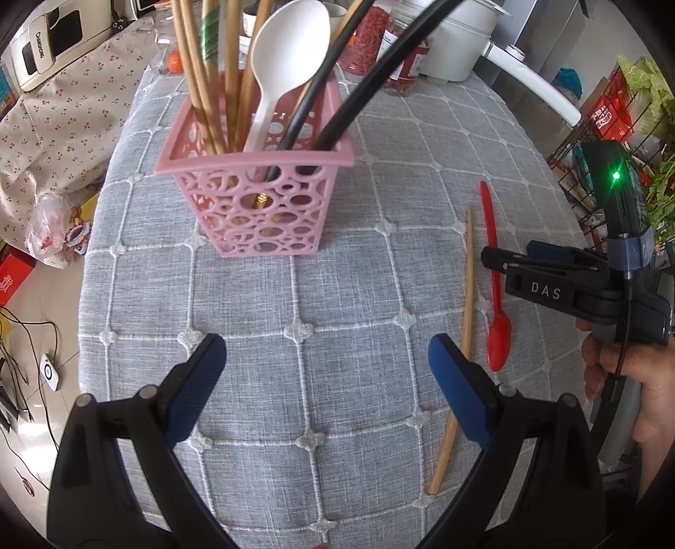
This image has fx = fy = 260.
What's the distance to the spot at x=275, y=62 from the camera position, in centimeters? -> 9.6 cm, roughly.
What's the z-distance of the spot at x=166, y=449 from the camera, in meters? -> It's about 0.043 m away.
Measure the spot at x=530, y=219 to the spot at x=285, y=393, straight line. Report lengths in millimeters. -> It's about 299 mm.
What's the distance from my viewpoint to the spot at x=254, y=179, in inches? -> 3.9 in or so.
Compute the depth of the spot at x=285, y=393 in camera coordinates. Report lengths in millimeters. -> Roughly 141 mm from the viewpoint.
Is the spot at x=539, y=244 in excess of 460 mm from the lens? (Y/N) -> N
